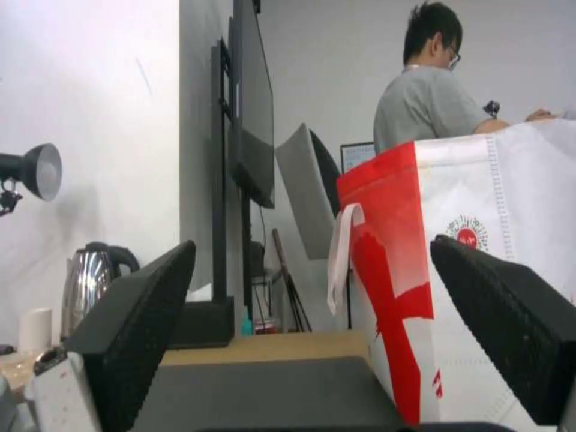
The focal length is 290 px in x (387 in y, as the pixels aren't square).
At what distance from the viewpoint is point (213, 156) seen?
1.081 meters

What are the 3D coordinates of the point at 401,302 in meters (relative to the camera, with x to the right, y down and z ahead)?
(0.129, 0.073, 0.335)

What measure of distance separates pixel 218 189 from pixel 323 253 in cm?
112.7

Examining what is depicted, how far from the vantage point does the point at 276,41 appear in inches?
125.29

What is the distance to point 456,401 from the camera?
308 millimetres

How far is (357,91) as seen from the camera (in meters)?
2.978

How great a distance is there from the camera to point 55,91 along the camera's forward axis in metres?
0.986

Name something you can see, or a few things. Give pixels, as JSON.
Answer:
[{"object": "takeout bag", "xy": [462, 324]}]

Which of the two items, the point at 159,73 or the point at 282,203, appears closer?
the point at 159,73

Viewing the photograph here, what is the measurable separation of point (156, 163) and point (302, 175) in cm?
111.9

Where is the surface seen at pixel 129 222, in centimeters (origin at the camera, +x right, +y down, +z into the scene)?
(-52.6, 1.0, 95.7)

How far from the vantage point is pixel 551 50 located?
270.6cm

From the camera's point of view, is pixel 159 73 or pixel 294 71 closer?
pixel 159 73

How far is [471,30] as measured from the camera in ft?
9.234

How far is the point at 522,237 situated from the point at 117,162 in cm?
106.7

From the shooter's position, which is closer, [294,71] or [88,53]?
[88,53]

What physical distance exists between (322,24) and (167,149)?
2.655 metres

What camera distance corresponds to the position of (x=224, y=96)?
43.06 inches
